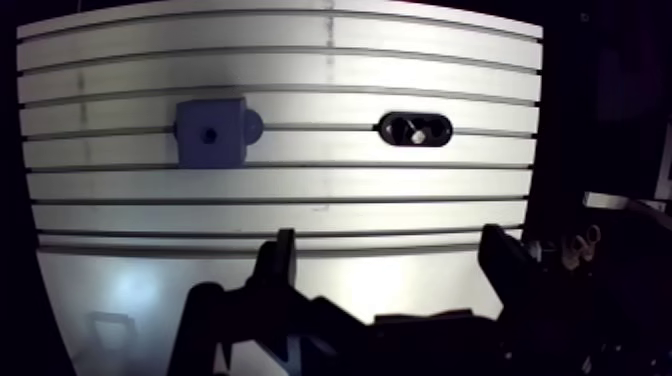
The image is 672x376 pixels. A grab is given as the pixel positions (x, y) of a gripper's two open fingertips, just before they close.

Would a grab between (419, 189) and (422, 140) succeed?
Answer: No

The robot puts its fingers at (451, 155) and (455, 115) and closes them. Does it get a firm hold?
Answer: No

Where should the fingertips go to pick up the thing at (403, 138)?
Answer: [[418, 108], [419, 155]]

